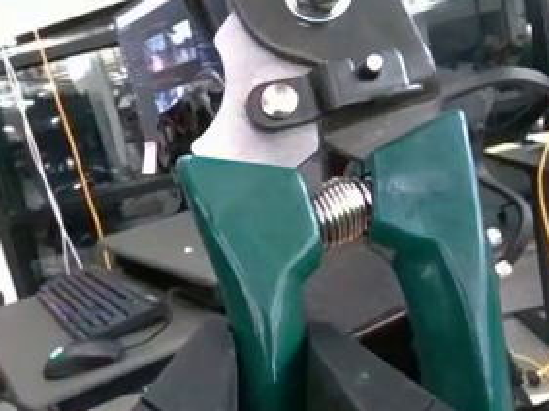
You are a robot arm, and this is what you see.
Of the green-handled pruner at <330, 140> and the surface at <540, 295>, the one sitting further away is the surface at <540, 295>.
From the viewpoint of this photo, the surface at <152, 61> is 1.3 m away.
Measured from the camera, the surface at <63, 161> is 3.5 m away.
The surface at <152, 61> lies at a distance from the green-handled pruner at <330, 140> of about 1.3 m.
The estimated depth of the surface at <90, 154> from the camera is 3.5 m.
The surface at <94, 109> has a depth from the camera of 3.5 m.
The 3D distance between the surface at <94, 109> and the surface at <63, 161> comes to 0.3 m.
